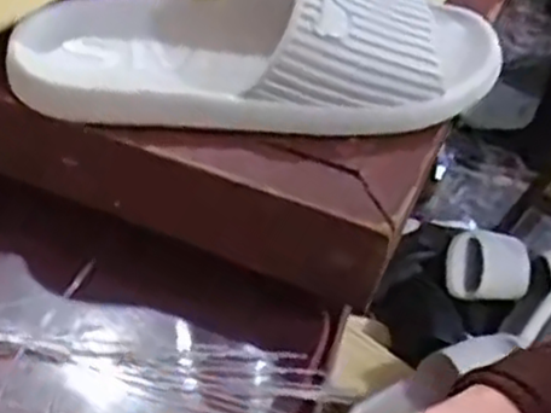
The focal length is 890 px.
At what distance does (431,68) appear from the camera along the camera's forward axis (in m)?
0.496

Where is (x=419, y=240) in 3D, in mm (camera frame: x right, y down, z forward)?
(235, 59, 1492)

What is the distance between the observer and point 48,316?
47.5cm

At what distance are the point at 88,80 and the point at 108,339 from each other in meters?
0.141

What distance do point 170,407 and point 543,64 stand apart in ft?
6.633

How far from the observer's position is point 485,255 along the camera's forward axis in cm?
147.7

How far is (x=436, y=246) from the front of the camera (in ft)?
4.898

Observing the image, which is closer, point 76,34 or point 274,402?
point 274,402

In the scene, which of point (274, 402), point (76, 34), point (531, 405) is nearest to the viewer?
point (531, 405)

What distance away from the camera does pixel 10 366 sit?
1.472 feet

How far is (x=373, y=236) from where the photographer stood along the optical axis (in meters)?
0.455

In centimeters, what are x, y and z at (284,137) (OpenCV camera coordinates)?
(0.4, -3.7, 48.3)

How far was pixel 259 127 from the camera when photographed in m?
0.481

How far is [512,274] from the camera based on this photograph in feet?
4.898

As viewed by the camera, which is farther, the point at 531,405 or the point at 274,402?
the point at 274,402

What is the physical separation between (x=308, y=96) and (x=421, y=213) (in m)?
1.170

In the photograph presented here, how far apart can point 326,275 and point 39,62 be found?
0.194m

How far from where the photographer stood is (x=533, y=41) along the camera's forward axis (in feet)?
7.282

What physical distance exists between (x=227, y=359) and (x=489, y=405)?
6.22 inches

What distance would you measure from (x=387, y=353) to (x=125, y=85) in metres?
0.919

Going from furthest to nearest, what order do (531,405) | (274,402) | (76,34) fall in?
(76,34) > (274,402) > (531,405)

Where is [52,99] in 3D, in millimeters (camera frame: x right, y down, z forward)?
(-120, -58, 478)
